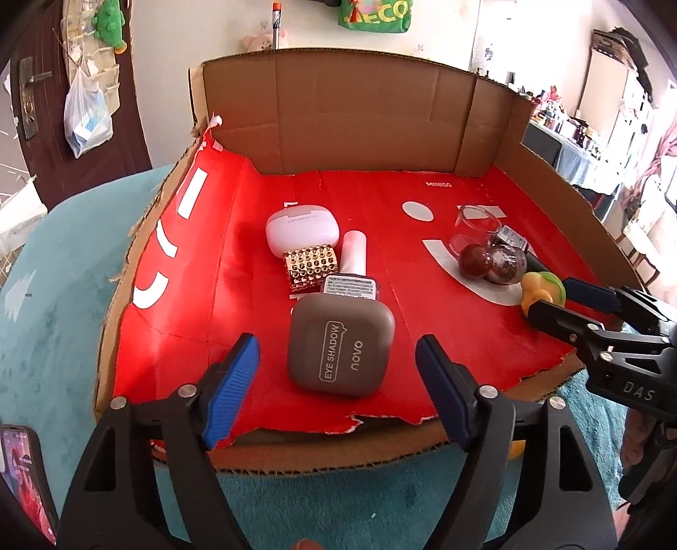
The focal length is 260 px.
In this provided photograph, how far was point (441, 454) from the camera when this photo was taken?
0.10 meters

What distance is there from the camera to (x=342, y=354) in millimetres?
113

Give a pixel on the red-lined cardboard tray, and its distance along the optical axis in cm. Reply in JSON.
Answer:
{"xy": [381, 140], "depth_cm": 25.3}

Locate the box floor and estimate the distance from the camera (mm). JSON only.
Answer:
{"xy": [177, 322], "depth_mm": 118}

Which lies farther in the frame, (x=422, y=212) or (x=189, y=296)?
(x=422, y=212)

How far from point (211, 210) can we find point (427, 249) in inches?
6.69

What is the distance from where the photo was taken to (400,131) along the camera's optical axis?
247 millimetres

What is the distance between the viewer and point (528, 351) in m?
0.14

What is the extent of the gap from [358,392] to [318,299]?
49mm

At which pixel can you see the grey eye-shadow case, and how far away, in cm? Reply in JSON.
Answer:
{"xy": [339, 342], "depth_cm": 11.3}

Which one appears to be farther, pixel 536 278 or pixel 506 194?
pixel 506 194

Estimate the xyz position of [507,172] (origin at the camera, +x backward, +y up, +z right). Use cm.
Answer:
(-26.9, 12.7, 22.1)

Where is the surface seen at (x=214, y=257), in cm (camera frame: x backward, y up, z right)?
(-15.5, 0.8, -7.8)

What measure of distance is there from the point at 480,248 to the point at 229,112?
9.85 inches

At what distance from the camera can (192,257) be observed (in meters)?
0.15

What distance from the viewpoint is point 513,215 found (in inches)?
9.90

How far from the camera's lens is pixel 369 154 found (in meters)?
0.27

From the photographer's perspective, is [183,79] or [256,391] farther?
[183,79]

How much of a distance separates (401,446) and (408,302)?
0.10 metres

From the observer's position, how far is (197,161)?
179 mm
